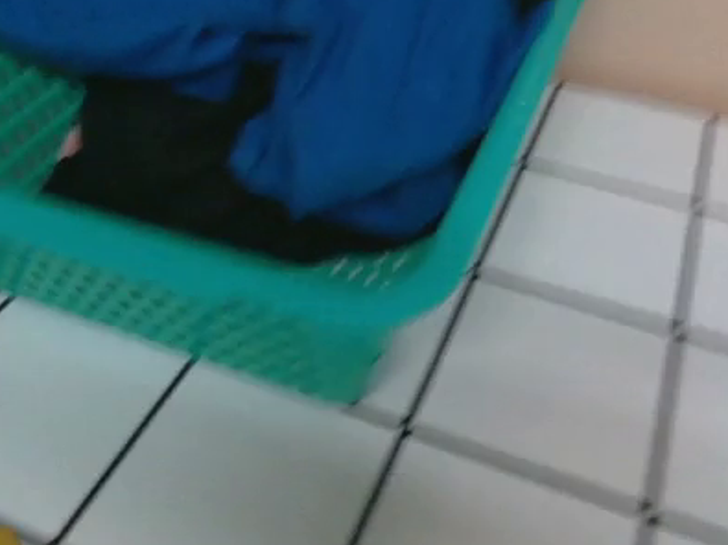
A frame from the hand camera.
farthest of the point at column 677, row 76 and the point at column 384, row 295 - the point at column 677, row 76
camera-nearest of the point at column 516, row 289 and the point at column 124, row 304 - the point at column 124, row 304
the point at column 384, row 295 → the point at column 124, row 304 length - 0.134 meters
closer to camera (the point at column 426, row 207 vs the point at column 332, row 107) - the point at column 332, row 107
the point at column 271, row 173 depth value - 0.329 meters
